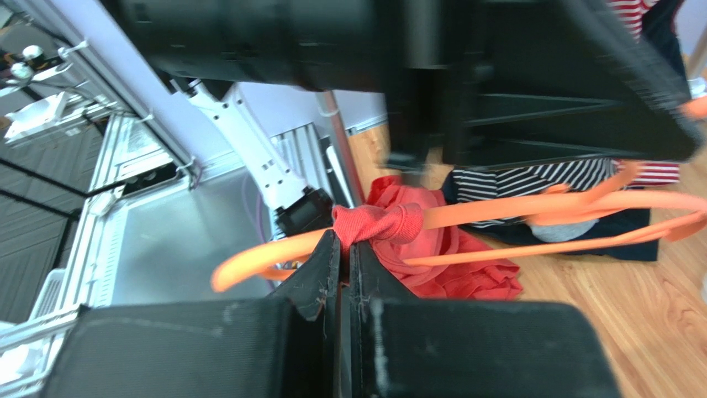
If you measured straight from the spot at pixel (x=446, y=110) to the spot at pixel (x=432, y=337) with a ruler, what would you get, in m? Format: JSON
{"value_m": 0.099}

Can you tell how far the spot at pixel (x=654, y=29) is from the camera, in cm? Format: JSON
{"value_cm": 40.2}

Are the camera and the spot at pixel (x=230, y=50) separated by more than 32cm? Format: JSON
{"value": false}

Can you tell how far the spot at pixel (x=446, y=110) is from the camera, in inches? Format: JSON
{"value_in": 4.7}

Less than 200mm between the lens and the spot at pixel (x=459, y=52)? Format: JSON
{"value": true}

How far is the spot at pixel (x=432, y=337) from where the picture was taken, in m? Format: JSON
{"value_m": 0.032}

